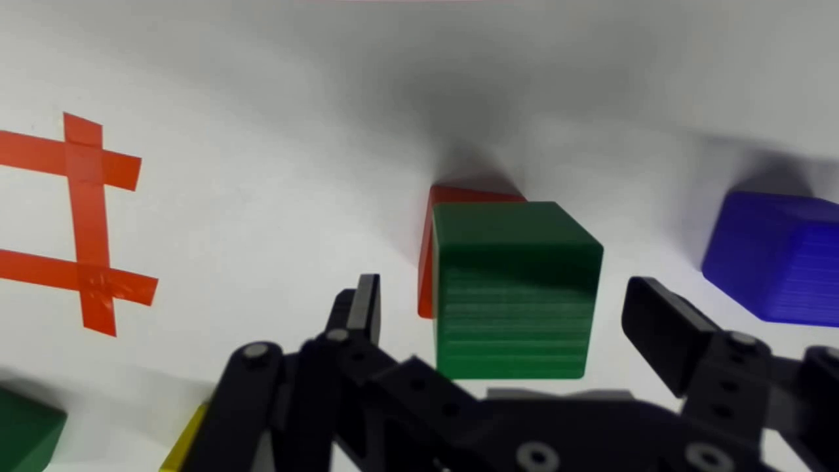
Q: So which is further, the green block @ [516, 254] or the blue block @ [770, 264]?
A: the blue block
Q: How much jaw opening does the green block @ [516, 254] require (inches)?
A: 2.0 in
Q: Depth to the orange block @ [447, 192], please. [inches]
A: 8.9 in
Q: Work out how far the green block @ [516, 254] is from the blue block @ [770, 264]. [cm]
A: 14.2 cm
